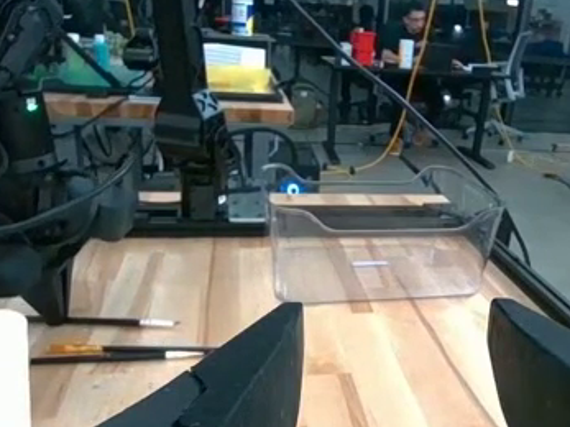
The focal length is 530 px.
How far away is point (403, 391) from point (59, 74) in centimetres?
179.1

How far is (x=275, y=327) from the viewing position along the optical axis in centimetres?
9.1

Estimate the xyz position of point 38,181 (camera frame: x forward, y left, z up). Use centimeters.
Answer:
(44.8, 19.0, 2.4)

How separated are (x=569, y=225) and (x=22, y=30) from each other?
3.360 m

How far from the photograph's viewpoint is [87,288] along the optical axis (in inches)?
23.22

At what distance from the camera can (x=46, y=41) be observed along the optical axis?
0.428m

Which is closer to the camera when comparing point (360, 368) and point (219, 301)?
point (360, 368)

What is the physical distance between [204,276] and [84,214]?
18.7cm

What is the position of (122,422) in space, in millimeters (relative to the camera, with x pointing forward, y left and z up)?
(64, 19, -24)

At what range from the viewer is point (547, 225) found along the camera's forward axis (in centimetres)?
312.9

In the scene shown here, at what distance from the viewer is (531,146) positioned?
4508 mm

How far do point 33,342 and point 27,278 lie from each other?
99mm

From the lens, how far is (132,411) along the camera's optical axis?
0.067 m

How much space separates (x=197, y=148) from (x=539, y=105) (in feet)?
14.764

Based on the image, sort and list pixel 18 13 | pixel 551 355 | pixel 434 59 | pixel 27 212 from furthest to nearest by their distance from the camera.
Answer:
pixel 434 59 > pixel 27 212 > pixel 18 13 > pixel 551 355

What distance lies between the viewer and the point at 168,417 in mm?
63

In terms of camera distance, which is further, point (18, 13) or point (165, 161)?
point (165, 161)

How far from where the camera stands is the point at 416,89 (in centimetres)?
411.5

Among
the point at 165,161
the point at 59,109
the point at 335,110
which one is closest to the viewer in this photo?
the point at 165,161

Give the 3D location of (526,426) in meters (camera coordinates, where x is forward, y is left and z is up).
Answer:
(0.082, -0.040, -0.035)

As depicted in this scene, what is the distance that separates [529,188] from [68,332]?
153.93 inches

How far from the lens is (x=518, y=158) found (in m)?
4.455

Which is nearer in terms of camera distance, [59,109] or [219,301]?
[219,301]
